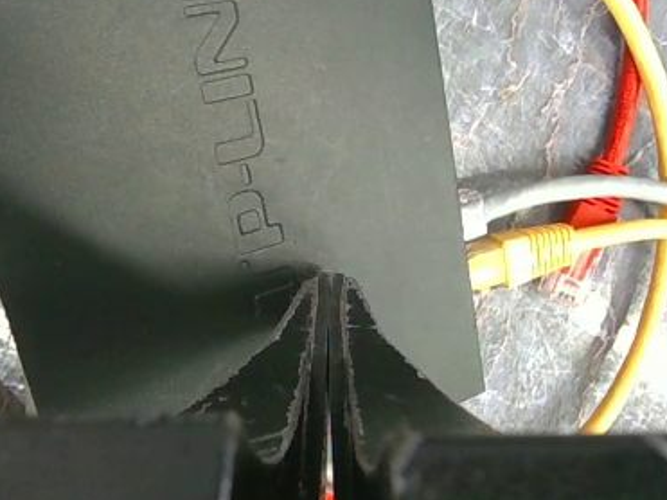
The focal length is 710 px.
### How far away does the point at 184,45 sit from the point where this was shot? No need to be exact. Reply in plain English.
It's 5 in away.

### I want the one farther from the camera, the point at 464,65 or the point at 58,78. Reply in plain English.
I think the point at 464,65.

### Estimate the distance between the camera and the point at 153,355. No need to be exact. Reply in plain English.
Around 6 in.

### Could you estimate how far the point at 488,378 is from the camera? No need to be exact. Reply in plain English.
I'd say 8 in.

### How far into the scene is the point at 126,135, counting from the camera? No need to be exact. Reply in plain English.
It's roughly 5 in from the lens.

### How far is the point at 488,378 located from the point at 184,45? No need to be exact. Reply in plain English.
My estimate is 5 in.

